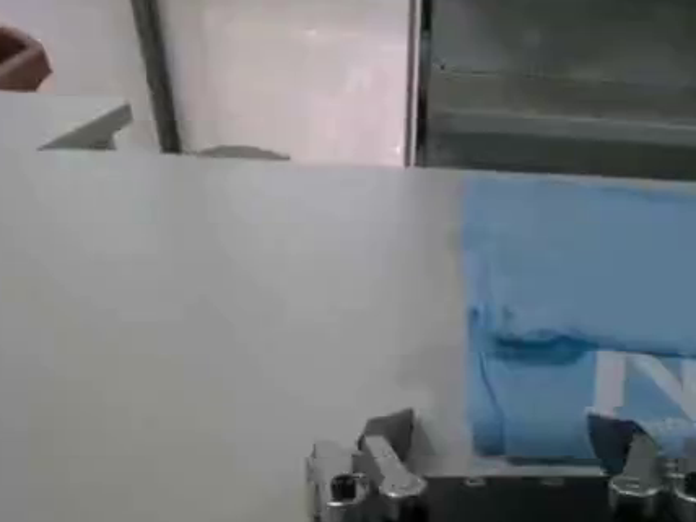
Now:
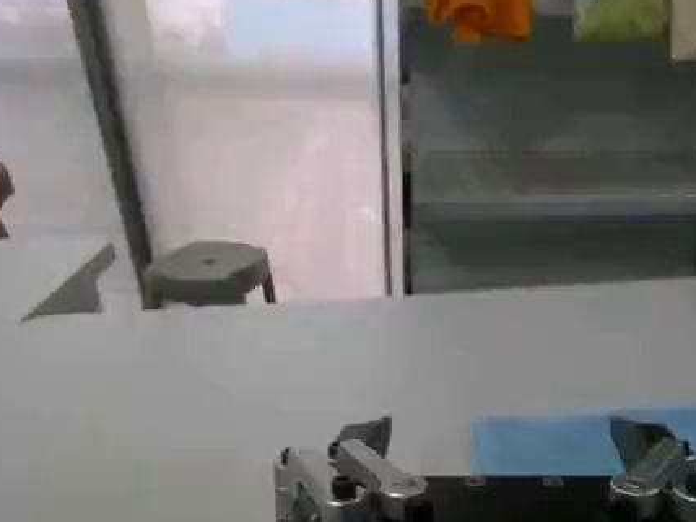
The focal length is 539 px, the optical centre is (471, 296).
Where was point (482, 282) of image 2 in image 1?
hidden
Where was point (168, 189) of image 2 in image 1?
[199, 90]
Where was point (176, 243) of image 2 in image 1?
[204, 146]
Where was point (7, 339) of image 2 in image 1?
[24, 160]
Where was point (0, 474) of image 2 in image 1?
[6, 246]
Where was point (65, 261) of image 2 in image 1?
[85, 112]
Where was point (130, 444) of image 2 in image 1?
[120, 239]
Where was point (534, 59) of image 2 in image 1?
out of view
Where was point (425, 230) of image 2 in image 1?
[445, 150]
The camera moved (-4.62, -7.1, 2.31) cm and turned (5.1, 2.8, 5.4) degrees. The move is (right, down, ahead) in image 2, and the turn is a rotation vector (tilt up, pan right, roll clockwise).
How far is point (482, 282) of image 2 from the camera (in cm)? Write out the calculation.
Match in image 1: hidden, so can't triangulate
Estimated depth ≈ 148.2 cm
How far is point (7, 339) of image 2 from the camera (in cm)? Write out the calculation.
Match in image 1: (24, 160)
Lens distortion: small
Corrected for the turn = (24, 160) rotated by (-5.1, -2.8, -5.4) degrees = (-24, 250)
Shift in y = 250 − 339 = -89 px
Pixels from centre = 250 − 296 = -46 px
Depth = (focal length × move down − pixels from centre × move ahead) / shift = (539 × (-7.1) − (-46) × 2.31) / (-89) = (-3826.9 − (-106.26)) / (-89) = -3720.64 / (-89) = 41.8 cm
